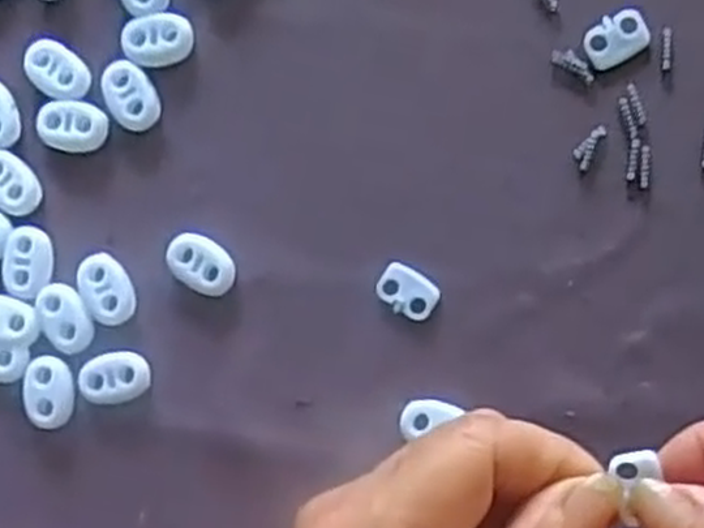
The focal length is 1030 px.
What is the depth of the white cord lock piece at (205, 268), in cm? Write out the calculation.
Endpoints: (170, 241), (233, 286)
True size ~ 2.4 cm
Size in pixels = sqrt((233 - 170)**2 + (286 - 241)**2) = 77 px
Depth = focal length * true size / size in pixels = 1030 * 2.4 / 77 = 32.1 cm
